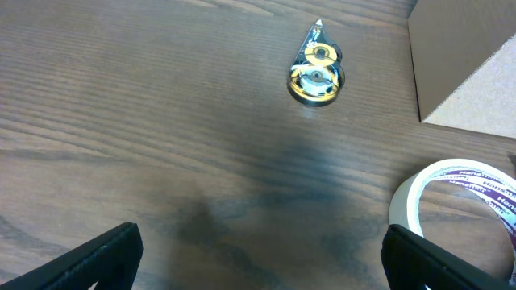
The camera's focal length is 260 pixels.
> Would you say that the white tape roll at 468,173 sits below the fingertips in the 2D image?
no
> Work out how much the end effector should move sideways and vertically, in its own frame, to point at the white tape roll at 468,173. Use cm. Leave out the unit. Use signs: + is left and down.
-14.1, 2.2
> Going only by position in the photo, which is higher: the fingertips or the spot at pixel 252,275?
the fingertips
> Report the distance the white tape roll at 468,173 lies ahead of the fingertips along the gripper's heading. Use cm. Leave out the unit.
7.8
